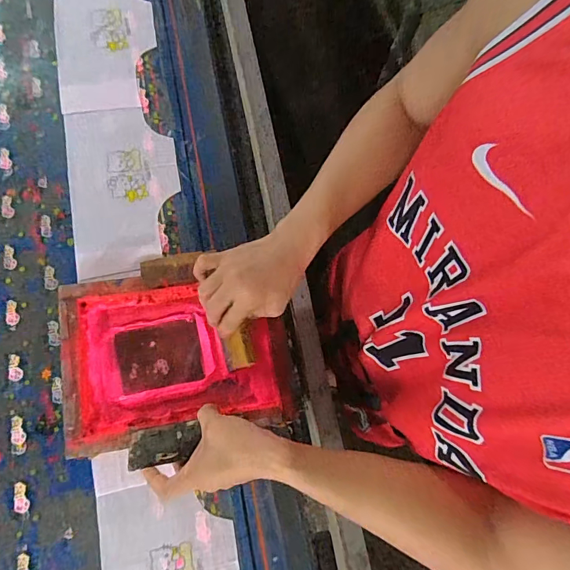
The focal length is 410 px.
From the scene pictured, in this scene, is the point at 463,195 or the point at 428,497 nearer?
the point at 463,195

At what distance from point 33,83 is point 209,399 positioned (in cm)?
53.9

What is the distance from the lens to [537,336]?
23.7cm

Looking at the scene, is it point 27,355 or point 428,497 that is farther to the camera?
point 27,355

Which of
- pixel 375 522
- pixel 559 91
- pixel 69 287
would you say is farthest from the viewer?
pixel 69 287

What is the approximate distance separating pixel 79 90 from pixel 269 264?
43.0cm

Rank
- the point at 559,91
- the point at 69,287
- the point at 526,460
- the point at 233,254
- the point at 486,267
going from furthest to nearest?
the point at 69,287, the point at 233,254, the point at 486,267, the point at 526,460, the point at 559,91

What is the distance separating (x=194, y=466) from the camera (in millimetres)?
420

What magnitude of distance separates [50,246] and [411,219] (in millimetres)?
475

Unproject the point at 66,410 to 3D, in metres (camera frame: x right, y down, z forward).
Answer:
(-0.250, 0.144, 0.468)

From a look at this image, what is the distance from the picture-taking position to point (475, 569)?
0.347 meters

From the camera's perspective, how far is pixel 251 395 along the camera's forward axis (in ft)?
1.728

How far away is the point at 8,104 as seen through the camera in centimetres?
60.7

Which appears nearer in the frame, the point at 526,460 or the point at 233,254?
the point at 526,460

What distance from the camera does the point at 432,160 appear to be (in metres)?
0.319

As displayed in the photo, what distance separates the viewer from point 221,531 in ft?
1.596

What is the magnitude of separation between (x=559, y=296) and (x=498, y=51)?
15.9 centimetres

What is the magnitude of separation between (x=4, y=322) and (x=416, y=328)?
1.672 ft

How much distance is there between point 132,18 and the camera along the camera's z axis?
0.657 metres

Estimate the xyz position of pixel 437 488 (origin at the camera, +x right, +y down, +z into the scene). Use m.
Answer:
(0.147, 0.196, 0.394)

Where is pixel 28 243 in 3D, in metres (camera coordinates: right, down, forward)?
(-0.350, -0.057, 0.557)

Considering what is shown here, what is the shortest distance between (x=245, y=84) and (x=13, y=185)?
0.367 meters

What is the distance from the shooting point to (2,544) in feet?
1.541
